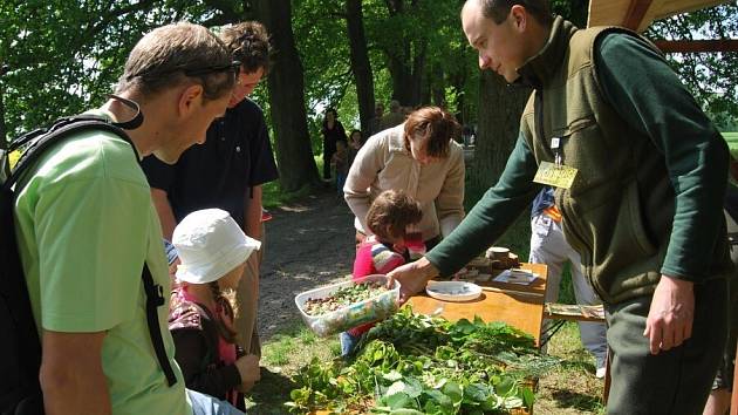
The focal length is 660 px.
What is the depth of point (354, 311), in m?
2.154
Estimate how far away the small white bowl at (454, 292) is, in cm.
276.7
